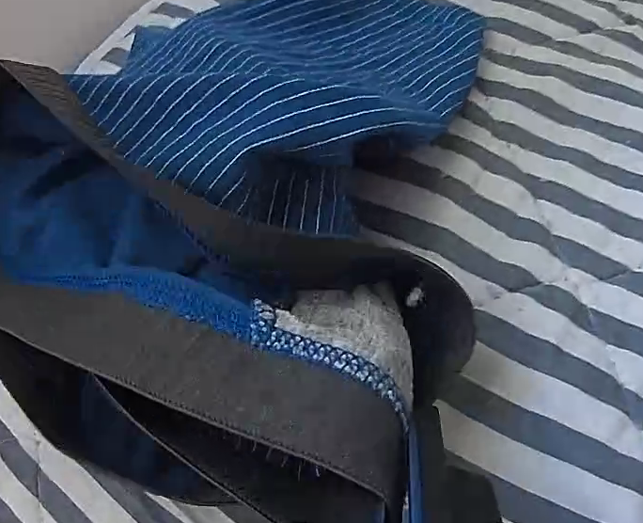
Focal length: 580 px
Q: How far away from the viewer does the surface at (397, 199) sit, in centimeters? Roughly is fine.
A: About 22 cm.
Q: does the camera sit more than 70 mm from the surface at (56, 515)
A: yes
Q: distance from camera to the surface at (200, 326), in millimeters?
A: 128 mm or so.
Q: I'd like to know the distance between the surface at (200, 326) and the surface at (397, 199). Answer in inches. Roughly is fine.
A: It comes to 5 in.
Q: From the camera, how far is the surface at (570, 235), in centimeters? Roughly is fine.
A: Roughly 20 cm.
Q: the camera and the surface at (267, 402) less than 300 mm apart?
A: yes
